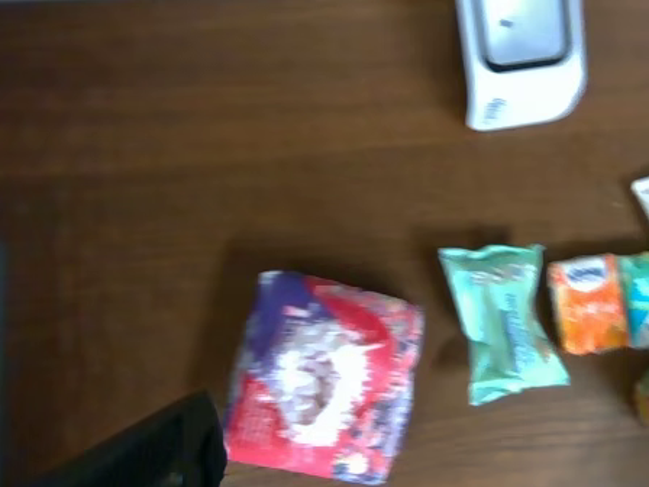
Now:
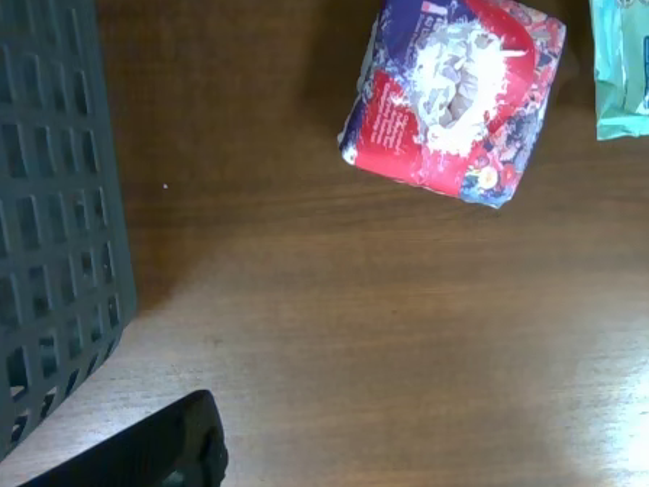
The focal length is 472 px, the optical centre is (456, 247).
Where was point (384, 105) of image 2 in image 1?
[252, 403]
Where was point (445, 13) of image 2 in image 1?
[305, 315]
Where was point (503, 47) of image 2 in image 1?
[360, 342]
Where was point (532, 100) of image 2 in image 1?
[395, 386]
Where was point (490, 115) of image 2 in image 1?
[357, 400]
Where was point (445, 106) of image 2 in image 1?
[311, 398]
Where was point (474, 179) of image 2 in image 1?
[343, 466]
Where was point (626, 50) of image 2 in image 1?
[488, 320]
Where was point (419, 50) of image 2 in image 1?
[280, 354]
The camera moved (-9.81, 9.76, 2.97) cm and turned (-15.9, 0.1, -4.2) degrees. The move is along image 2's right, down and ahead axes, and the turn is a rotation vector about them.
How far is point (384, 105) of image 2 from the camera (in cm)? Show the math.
In image 1: (252, 403)
Lens distortion: small
Corrected for the turn = (252, 403) rotated by (15.9, -0.1, 4.2) degrees = (255, 252)
Shift in y = 252 - 105 = 147 px
Pixels from centre = 252 - 247 = 5 px
Depth = (focal length · move down - pixels from centre · move ahead) / shift = (472 · 9.76 - 5 · 2.97) / 147 = (4606.72 - 14.85) / 147 = 4591.87 / 147 = 31.2 cm
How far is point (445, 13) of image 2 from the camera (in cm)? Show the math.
In image 1: (305, 315)
Lens distortion: small
Corrected for the turn = (305, 315) rotated by (15.9, -0.1, 4.2) degrees = (304, 172)
Shift in y = 172 - 13 = 159 px
Pixels from centre = 172 - 247 = -75 px
Depth = (focal length · move down - pixels from centre · move ahead) / shift = (472 · 9.76 - (-75) · 2.97) / 159 = (4606.72 - (-222.75)) / 159 = 4829.47 / 159 = 30.4 cm
